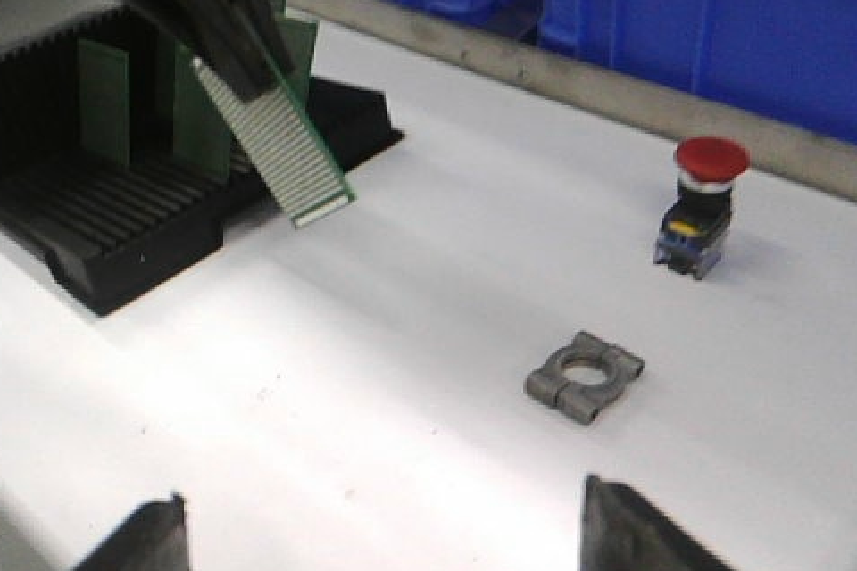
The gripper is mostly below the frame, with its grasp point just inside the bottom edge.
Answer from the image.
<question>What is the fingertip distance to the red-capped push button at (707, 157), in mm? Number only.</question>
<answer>420</answer>
